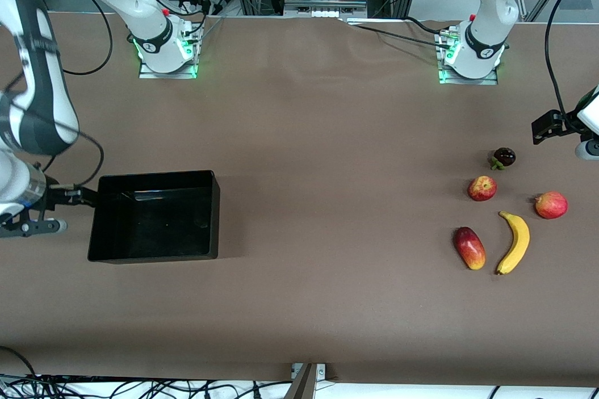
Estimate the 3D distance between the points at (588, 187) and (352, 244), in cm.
75.0
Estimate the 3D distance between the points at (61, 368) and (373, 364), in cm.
81.2
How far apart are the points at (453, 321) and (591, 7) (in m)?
2.503
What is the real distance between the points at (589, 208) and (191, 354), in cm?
121.7
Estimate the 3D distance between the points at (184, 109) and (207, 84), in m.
0.118
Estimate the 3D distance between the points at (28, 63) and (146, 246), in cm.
59.9
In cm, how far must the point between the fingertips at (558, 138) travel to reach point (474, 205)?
41.3
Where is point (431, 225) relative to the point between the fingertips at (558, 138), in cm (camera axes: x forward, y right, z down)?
37.0, -13.2, 19.1
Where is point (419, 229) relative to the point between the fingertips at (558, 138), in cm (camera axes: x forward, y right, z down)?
36.7, -16.8, 20.1
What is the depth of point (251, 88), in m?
1.247
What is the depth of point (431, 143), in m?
1.182
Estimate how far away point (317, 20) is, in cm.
131.6
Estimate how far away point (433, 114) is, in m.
1.212
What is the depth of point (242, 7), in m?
2.130
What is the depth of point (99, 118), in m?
1.211
